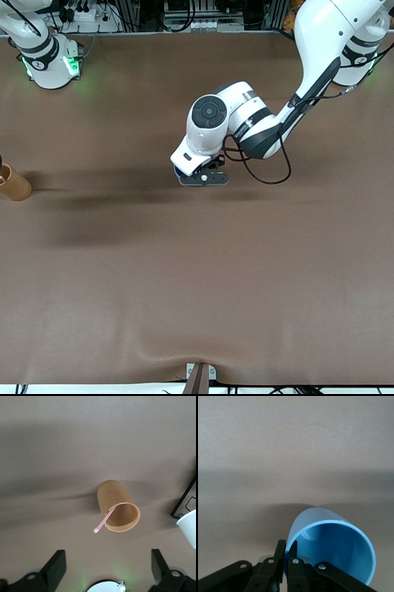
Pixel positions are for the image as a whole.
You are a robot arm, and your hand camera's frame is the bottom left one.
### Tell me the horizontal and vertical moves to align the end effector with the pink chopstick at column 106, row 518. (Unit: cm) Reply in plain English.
1.2 cm to the left and 0.0 cm up to line up with the pink chopstick at column 106, row 518.

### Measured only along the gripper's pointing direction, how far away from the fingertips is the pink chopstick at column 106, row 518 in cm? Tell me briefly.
Still 12.9 cm.

